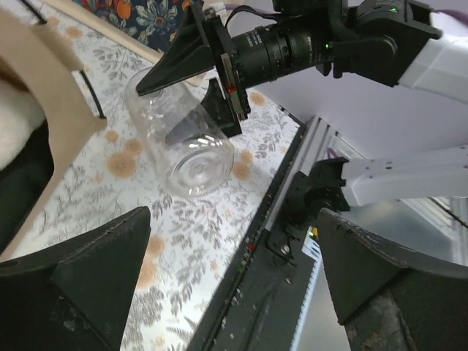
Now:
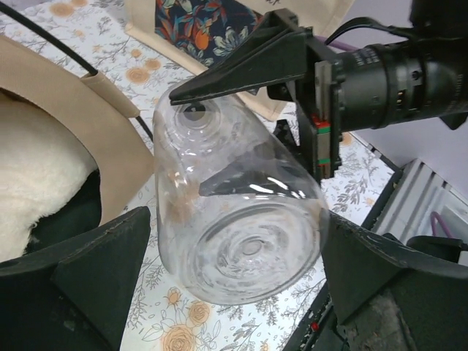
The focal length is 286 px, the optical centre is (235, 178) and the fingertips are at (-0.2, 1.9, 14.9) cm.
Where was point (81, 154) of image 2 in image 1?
[23, 111]
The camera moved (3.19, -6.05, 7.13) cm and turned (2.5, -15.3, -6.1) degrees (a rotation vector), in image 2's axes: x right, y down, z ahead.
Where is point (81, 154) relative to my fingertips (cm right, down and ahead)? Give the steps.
In image 1: (23, 111)
Lens distortion: small
With the camera's turn undone = (23, 111) rotated by (-2.5, 15.3, 6.1) degrees = (131, 117)
Disparity in x = 131 - 81 = 50 px
Pixels from centre = 131 - 235 = -104 px
Depth = (focal length * move right - pixels from centre * move ahead) / disparity = (286 * 3.19 - (-104) * 7.13) / 50 = (912.34 - (-741.52)) / 50 = 1653.86 / 50 = 33.1 cm
Right of the camera = (x - centre x) * depth / focal length = (81 - 235) * 33.1 / 286 = -17.8 cm
Down from the camera = (y - centre y) * depth / focal length = (154 - 178) * 33.1 / 286 = -2.8 cm
Offset = (right, down, depth) - fingertips = (-17.8, -2.8, 33.1) - (-0.2, 1.9, 14.9) = (-17.6, -4.7, 18.2) cm
Would the fingertips close on that exact spot? no
